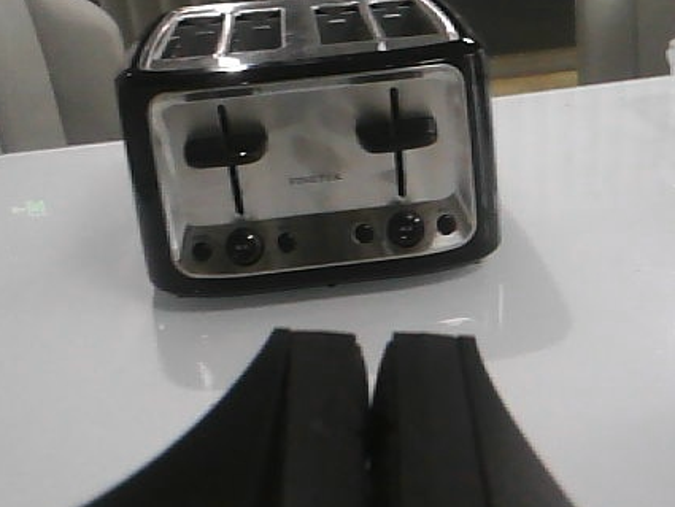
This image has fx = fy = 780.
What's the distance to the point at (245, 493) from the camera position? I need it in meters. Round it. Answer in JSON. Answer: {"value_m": 0.08}
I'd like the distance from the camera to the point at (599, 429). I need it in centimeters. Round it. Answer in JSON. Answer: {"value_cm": 43}
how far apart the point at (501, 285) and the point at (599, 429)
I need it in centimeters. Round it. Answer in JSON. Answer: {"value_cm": 16}
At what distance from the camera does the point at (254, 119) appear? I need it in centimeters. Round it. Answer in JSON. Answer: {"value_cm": 51}
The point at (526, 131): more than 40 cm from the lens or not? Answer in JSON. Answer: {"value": true}
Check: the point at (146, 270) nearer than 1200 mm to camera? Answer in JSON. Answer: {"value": true}
